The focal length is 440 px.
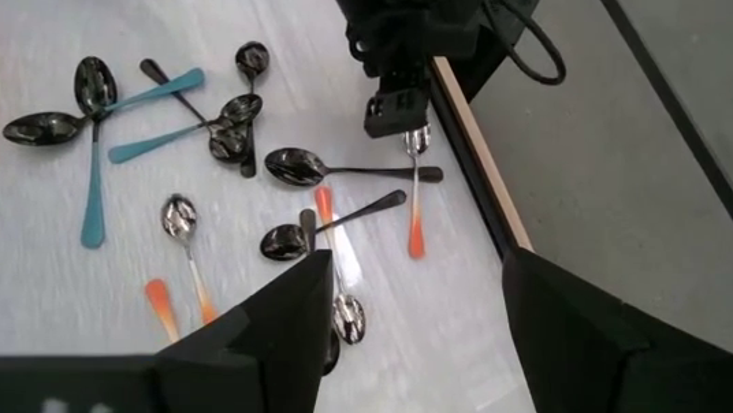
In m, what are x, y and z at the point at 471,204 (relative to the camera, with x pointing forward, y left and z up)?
(0.527, -0.124, 0.003)

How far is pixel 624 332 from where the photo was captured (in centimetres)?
6.5

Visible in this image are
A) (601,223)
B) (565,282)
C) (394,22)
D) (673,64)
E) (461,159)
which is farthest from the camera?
(673,64)

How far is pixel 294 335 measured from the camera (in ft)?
0.249

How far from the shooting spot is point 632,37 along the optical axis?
1.777 m

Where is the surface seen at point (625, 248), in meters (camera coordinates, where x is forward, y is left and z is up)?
(1.509, -0.885, -0.142)

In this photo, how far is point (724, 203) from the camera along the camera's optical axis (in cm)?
161.6

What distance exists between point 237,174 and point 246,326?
0.444 meters

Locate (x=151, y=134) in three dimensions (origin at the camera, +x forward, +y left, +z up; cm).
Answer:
(48.5, 23.7, 7.9)

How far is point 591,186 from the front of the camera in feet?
5.105

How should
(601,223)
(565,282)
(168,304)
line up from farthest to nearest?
(601,223)
(168,304)
(565,282)

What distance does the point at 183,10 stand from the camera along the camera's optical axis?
0.529 metres

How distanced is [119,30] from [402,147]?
0.358 meters

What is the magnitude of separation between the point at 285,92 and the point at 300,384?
0.483m

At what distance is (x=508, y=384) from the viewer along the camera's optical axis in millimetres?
482

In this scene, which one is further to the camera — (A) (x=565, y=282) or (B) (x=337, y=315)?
(B) (x=337, y=315)

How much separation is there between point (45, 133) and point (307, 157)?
26.3 centimetres

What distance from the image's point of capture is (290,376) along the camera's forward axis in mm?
75

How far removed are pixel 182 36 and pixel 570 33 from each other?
166.6cm

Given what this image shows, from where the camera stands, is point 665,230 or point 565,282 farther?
point 665,230

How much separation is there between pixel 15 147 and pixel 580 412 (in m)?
0.565

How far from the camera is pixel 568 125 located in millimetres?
1614

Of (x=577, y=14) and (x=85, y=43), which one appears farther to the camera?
(x=577, y=14)
